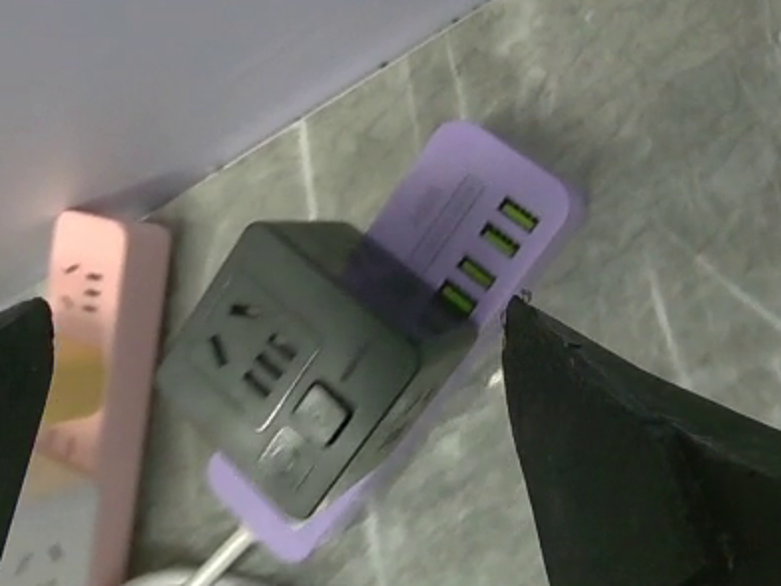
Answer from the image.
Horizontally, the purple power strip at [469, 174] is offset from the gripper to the right.
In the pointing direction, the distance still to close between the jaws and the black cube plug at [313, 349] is 2.1 centimetres.
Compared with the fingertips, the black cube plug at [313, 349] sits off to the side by 0.9 centimetres to the right.
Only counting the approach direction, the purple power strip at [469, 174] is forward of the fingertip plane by 8.6 centimetres.
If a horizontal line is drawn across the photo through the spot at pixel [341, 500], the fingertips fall above it.
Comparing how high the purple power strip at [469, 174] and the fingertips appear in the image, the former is higher.
